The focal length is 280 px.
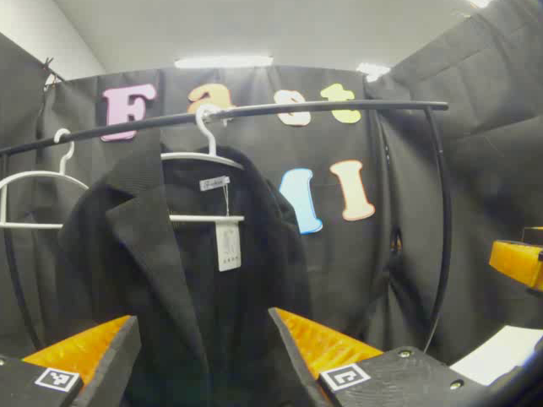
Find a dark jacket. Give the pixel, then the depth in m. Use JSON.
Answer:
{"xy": [175, 279], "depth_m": 0.246}

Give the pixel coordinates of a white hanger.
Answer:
(211, 139)

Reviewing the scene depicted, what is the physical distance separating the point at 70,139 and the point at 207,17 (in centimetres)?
241.2

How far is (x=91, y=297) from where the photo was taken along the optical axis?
0.228m

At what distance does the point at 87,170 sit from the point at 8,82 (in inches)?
25.61

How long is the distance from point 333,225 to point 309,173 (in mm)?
270

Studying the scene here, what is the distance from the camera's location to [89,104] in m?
1.024

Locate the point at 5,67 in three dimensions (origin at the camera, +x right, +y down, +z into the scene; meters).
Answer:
(-1.135, -0.686, 0.603)

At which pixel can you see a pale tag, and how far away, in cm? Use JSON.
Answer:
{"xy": [227, 246], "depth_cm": 41.7}

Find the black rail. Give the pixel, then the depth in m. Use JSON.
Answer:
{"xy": [257, 110], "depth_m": 0.422}

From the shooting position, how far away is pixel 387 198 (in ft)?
3.536

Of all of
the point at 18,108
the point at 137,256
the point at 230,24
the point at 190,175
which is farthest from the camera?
the point at 230,24

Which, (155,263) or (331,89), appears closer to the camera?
(155,263)

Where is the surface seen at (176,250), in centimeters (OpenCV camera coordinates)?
(-9.6, 5.7, 26.6)

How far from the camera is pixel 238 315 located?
401 millimetres

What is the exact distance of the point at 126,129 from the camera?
1.271 feet

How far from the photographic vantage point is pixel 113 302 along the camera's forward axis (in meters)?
0.241

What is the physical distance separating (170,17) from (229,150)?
2.414m

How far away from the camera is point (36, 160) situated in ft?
2.856

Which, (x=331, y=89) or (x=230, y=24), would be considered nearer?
(x=331, y=89)

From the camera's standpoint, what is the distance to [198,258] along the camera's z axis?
14.99 inches
